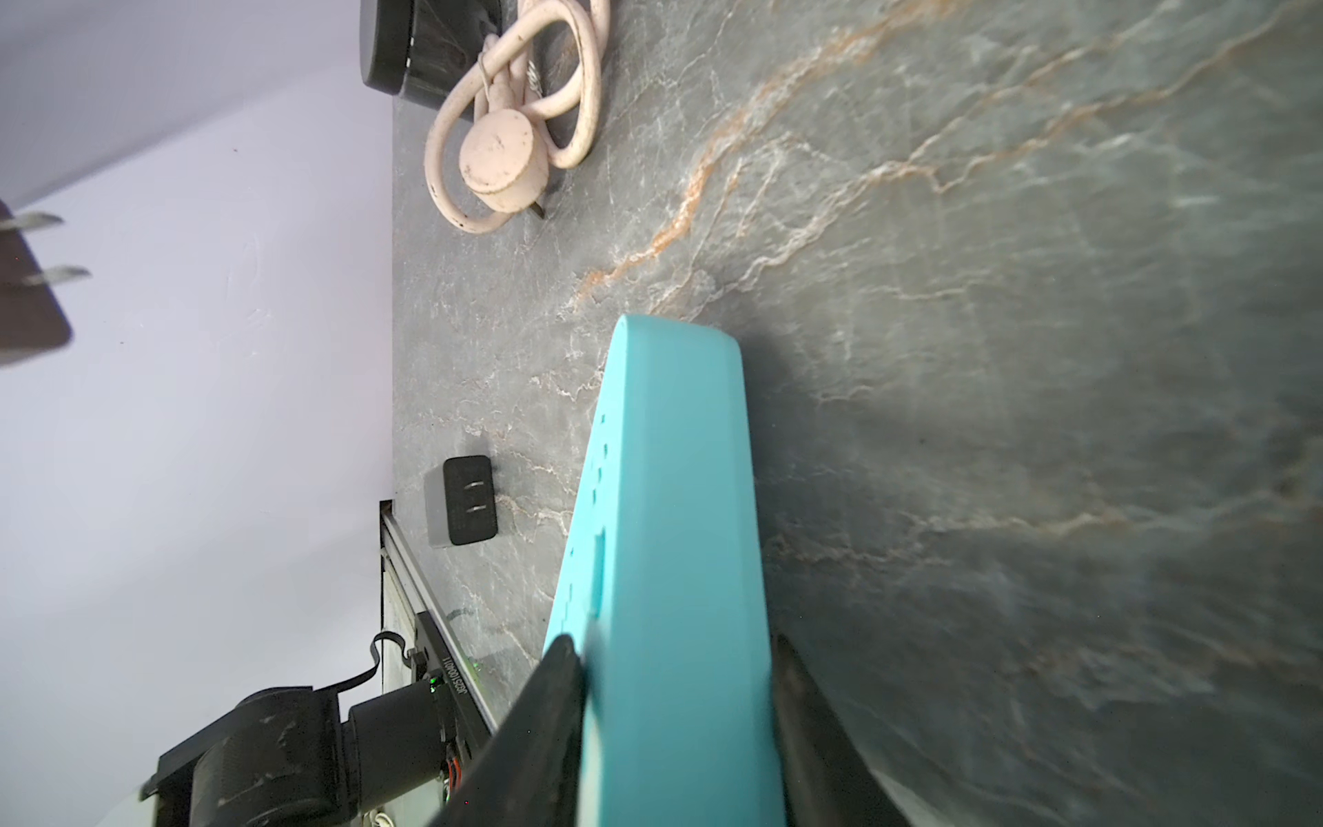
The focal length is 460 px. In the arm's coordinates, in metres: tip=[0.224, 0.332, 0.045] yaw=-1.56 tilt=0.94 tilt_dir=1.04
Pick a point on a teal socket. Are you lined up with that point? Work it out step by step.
Teal socket: at (673, 535)
Where the gripper would land if lowered vertically: (785, 607)
Offset right in the image ~ 0.006 m, after correcting for the viewing angle (in raw pixels, the point is left of the landing spot)
Offset up in the image ~ 0.027 m
Image right, in the arm's axes = (cos(yaw), sin(yaw)) = (cos(-1.56), sin(-1.56)) = (0.011, -1.000)
Image up, in the arm's axes = (-sin(yaw), cos(yaw)) = (1.000, 0.011)
Move = offset right * image right + offset up * image up = 0.006 * (0.011, -1.000) + 0.027 * (1.000, 0.011) = (0.027, -0.006) m
Target = tip + move = (0.224, 0.332) + (0.027, -0.006) = (0.251, 0.326) m
Distance to move = sqrt(0.027**2 + (-0.006)**2) = 0.028 m
Lined up (within 0.02 m)? 0.028 >= 0.02, so no
